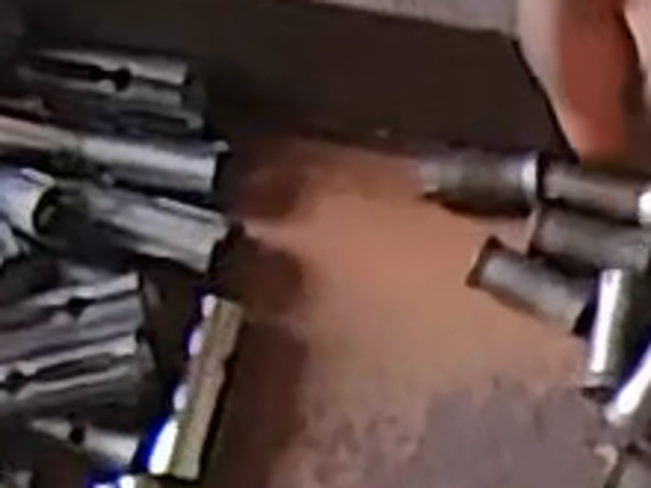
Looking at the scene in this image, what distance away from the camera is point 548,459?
363 millimetres

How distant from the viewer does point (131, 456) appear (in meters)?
0.373

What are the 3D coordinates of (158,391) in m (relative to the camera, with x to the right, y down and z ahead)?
(-0.032, 0.029, 0.375)

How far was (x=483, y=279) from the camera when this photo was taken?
372 millimetres

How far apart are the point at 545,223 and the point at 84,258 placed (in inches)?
3.58

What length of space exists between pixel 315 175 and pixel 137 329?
53 millimetres

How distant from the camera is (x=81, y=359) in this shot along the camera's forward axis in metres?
0.370

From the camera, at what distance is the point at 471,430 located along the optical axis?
37.1cm

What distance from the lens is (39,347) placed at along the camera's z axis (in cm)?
37.4

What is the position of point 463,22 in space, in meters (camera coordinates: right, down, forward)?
(0.025, -0.040, 0.343)

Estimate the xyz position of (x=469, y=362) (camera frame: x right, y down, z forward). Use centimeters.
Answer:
(2.8, 2.3, 37.6)

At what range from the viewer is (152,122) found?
15.70 inches

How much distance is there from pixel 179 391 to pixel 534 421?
6.9 centimetres

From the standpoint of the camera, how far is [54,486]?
1.230 ft

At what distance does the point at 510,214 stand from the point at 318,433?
0.058m

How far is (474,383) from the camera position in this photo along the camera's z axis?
14.73 inches

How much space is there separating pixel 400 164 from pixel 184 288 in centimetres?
5.0
